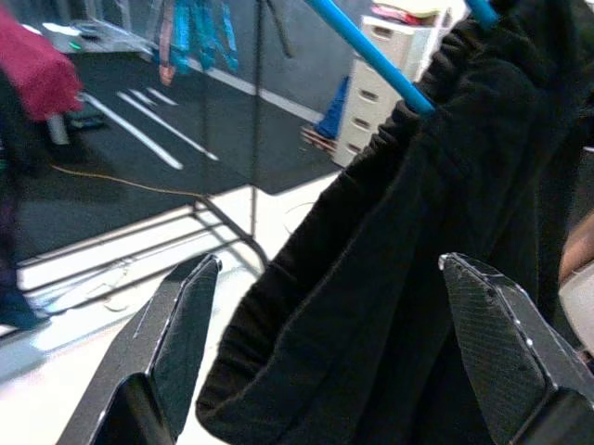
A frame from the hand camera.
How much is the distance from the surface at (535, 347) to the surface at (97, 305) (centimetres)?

About 114.1 centimetres.

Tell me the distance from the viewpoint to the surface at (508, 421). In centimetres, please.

It's roughly 7.5 centimetres from the lens.

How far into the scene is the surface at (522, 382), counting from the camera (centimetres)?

7.2 centimetres.

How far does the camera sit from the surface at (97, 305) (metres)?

That's 1.020 metres.

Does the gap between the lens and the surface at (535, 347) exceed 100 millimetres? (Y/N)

N

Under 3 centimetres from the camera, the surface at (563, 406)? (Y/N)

N

